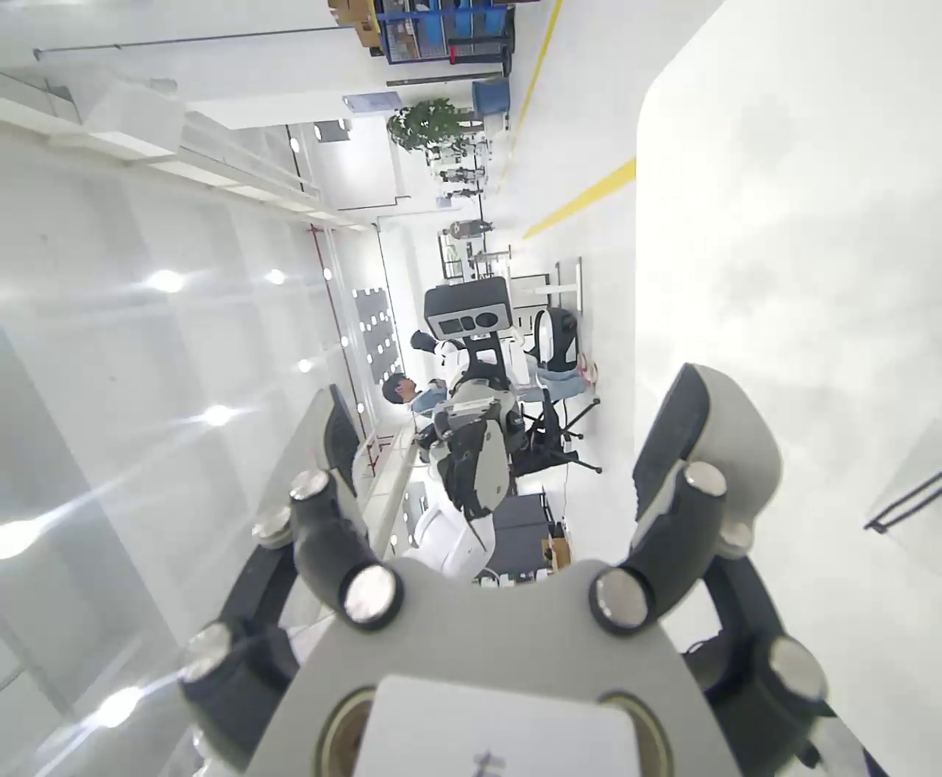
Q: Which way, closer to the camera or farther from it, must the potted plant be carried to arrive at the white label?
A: Closer.
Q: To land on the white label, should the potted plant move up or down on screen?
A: Down.
